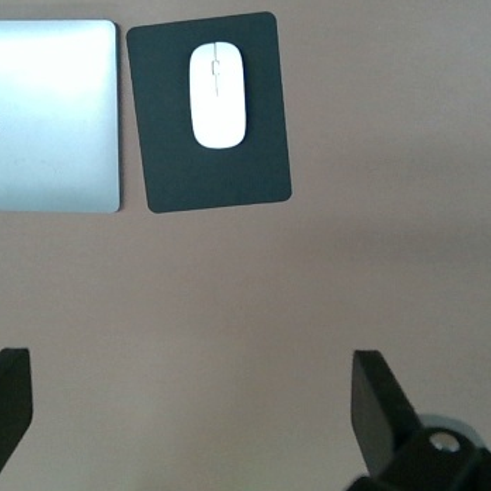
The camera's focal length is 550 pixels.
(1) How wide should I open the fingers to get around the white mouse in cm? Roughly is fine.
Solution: 6 centimetres.
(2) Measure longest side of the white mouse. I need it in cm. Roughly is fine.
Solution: 11 centimetres.
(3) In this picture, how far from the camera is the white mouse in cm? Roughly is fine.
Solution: 58 centimetres.
